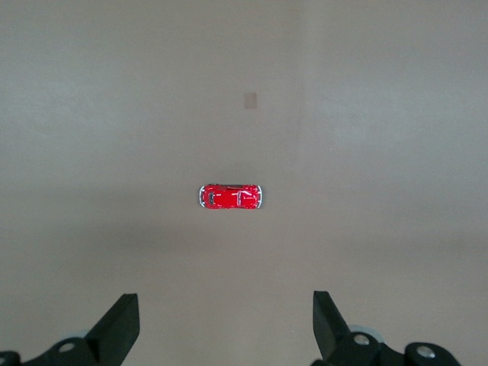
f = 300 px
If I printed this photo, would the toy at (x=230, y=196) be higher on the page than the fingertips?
yes
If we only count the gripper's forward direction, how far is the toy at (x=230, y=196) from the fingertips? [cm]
38
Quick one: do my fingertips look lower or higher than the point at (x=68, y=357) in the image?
higher
